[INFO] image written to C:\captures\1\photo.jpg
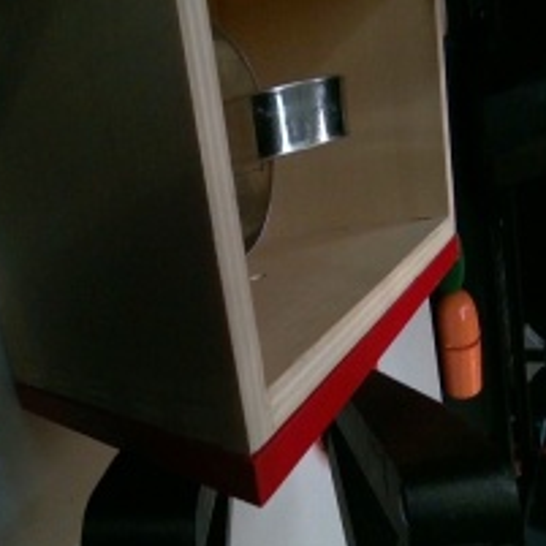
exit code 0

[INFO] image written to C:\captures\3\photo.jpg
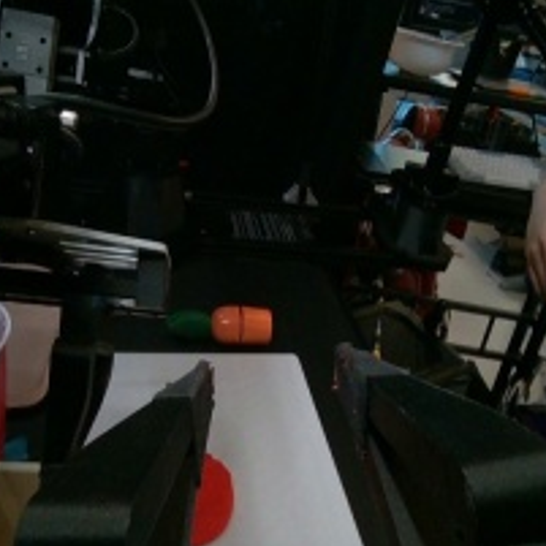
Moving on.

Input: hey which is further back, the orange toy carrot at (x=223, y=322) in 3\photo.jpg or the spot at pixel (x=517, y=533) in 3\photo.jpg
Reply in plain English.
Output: The more distant is the orange toy carrot at (x=223, y=322) in 3\photo.jpg.
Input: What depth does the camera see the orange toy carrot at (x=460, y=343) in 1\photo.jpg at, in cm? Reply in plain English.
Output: Depth: 32.6 centimeters.
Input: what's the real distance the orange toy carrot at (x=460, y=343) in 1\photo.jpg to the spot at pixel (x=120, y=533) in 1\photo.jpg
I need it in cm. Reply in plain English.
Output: About 30.8 centimeters, straight-line.
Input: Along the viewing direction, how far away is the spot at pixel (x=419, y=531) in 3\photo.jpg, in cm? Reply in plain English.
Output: Estimated at 10.5 centimeters.
